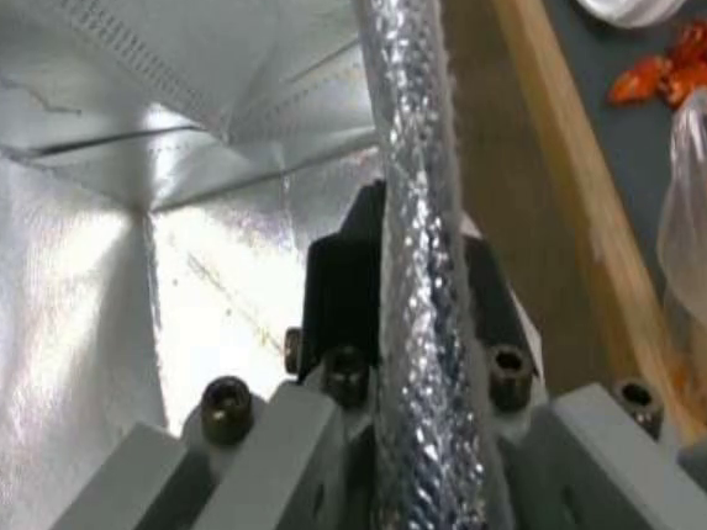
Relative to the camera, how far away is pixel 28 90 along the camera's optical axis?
175 mm

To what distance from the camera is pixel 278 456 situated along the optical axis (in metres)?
0.076

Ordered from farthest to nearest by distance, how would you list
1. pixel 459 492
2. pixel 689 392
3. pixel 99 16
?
pixel 689 392 > pixel 99 16 > pixel 459 492

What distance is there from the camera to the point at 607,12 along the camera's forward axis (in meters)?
0.311

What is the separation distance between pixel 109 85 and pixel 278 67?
0.057m

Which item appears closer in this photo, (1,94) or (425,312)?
(425,312)

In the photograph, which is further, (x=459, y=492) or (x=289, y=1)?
(x=289, y=1)

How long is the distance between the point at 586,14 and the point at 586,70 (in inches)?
1.36

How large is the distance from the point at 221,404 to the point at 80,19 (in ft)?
0.355

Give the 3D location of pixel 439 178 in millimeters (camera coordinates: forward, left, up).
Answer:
(93, -13, 10)

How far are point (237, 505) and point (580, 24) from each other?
327 millimetres

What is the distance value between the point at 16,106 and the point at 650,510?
0.187m

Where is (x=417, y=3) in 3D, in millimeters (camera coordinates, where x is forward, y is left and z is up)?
(96, -11, 32)

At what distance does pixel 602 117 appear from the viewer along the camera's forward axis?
1.018 ft

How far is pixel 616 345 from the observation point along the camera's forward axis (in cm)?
26.8

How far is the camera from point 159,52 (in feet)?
0.591

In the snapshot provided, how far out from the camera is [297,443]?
7.8cm

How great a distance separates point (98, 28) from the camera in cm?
16.2

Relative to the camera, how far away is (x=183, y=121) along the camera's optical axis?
0.218 m

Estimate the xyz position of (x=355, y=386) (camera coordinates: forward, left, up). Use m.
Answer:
(0.098, 0.000, -0.015)

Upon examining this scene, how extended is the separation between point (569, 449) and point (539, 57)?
27.4 cm

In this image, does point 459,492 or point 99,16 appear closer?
point 459,492

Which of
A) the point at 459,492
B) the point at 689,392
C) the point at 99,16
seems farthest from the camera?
the point at 689,392
